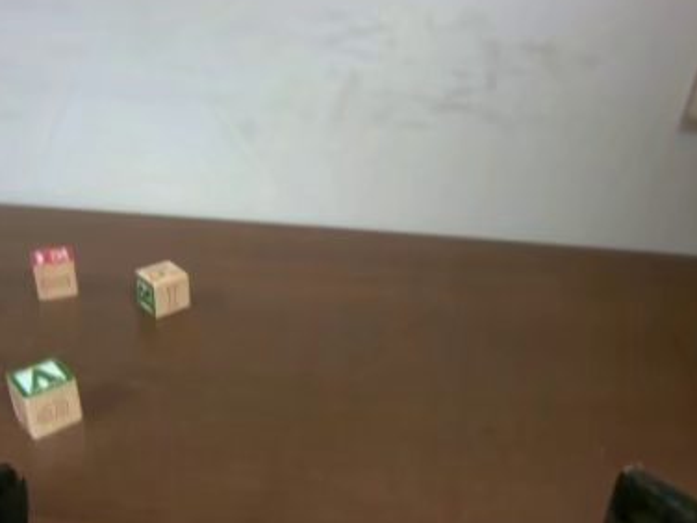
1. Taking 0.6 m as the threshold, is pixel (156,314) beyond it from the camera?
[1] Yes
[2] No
2
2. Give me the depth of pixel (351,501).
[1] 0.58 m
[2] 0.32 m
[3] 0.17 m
2
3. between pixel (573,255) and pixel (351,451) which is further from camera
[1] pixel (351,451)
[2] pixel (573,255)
2
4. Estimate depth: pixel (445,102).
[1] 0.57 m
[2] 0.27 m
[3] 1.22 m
1
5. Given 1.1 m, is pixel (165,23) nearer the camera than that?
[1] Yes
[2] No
1
